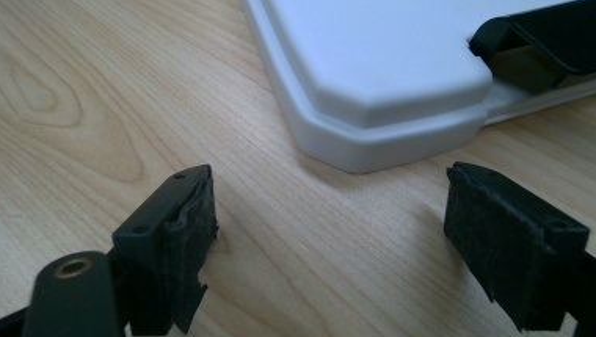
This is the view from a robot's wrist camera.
[request] Looking at this photo, what's the depth of the lid at (x=378, y=44)?
[reply] ~10.7 centimetres
[request] Checking: how far is pixel (x=366, y=325) from my camera right now?
[reply] ~9.7 centimetres
[request] Kindly provide the distance between the lid at (x=378, y=44) and pixel (x=210, y=323).
[reply] ~9.8 centimetres
[request] From the camera, how far is pixel (x=184, y=160)?
[reply] ~12.1 centimetres
[request] pixel (x=210, y=323) further than 7 centimetres from cam
True or false?
[reply] True
[request] what's the real distance pixel (x=184, y=160) to pixel (x=264, y=93)
[reply] ~4.1 centimetres
[request] Give me the depth of pixel (x=461, y=143).
[reply] ~12.3 centimetres
[request] I want to know how far pixel (x=118, y=135) is from the camera.
[reply] ~12.5 centimetres
